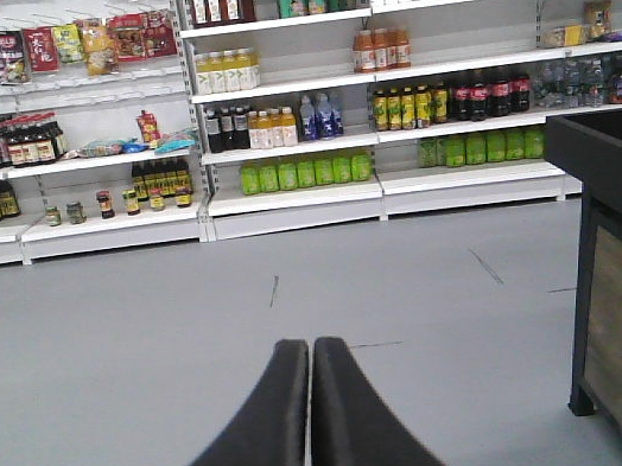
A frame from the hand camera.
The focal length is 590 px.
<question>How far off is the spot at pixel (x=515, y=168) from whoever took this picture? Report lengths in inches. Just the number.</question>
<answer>117.7</answer>
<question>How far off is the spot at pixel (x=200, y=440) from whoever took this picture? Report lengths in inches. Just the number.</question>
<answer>60.5</answer>
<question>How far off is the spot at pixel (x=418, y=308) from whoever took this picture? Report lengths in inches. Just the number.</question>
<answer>81.4</answer>
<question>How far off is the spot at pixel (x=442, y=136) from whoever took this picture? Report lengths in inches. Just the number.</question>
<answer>121.9</answer>
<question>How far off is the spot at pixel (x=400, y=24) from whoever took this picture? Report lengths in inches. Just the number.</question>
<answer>117.6</answer>
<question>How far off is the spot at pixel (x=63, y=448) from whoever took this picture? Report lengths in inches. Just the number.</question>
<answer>61.7</answer>
